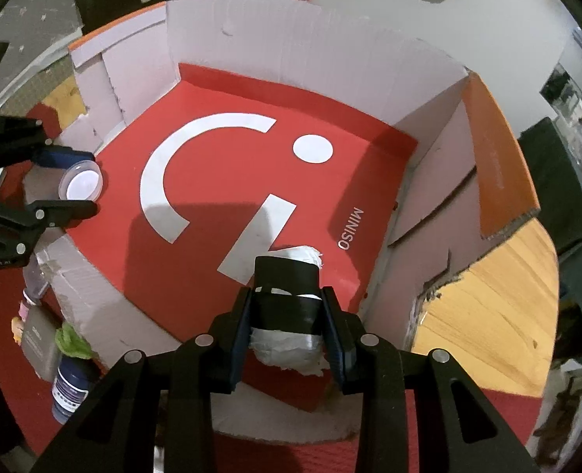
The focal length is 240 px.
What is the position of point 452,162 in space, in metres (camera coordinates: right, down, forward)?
(0.087, -0.040, 0.105)

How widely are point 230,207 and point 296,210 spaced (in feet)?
0.138

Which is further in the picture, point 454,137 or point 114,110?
point 114,110

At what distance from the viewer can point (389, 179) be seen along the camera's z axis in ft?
0.562

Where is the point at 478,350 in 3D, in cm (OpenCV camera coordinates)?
(14.1, 8.5, 12.5)

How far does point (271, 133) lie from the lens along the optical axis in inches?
7.08

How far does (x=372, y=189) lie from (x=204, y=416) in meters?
0.165

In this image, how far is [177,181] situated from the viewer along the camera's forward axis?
6.12 inches

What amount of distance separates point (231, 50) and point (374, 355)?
0.231 metres

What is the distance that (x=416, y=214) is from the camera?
0.426 ft

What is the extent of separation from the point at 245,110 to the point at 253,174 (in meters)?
0.076

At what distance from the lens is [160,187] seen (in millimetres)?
152

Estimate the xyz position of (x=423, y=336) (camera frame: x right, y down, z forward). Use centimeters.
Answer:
(8.6, 6.4, 13.0)

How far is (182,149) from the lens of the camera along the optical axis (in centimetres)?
16.8

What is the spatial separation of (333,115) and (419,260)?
0.135 m

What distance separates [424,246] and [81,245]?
0.711ft

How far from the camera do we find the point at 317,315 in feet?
0.319

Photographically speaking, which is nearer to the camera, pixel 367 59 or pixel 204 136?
pixel 367 59

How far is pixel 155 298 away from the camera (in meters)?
0.123

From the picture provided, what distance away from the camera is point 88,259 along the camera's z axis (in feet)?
0.407

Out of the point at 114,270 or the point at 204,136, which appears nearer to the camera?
the point at 114,270
